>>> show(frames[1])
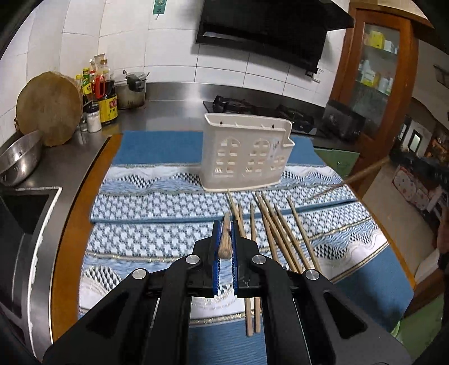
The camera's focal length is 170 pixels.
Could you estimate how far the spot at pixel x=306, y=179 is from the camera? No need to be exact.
45 cm
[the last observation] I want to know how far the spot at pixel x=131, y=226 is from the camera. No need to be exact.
26 cm
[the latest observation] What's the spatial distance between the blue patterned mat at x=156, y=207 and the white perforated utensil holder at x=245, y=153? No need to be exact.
19 cm
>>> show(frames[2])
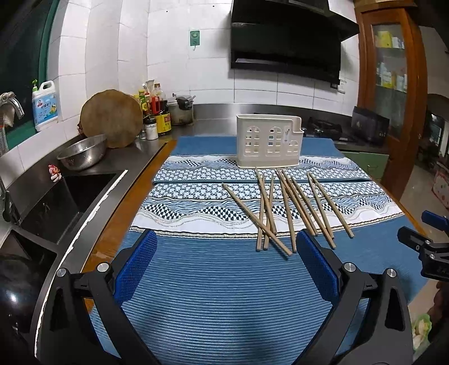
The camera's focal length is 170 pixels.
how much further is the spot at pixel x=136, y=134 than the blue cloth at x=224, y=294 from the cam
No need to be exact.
53 cm
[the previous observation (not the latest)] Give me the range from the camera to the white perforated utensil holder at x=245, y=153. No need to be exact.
32 cm
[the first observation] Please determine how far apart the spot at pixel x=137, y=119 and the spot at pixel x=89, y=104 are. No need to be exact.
24 cm
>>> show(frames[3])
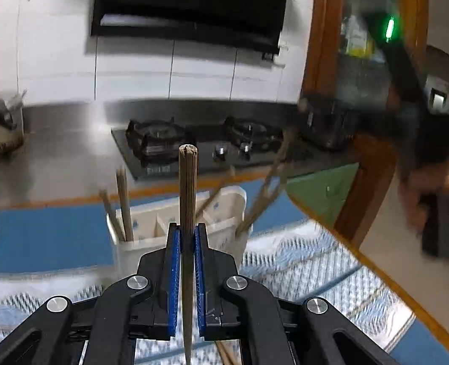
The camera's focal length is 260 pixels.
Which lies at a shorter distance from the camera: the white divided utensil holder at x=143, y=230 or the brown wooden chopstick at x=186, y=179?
The brown wooden chopstick
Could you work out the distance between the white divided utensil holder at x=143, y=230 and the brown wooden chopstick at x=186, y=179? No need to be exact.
24 cm
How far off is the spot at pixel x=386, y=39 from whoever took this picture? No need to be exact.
14 cm
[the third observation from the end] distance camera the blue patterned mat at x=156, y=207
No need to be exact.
29 cm
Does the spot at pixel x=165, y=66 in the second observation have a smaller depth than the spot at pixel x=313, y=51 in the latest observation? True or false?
True
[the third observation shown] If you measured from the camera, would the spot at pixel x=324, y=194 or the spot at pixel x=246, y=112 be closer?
The spot at pixel x=324, y=194
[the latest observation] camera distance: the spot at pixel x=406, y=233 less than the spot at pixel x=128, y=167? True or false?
False
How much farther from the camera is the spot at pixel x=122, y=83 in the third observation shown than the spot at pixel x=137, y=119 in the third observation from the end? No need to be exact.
30 cm
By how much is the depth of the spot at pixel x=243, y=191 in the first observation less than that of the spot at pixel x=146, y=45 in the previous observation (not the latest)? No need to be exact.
51 cm
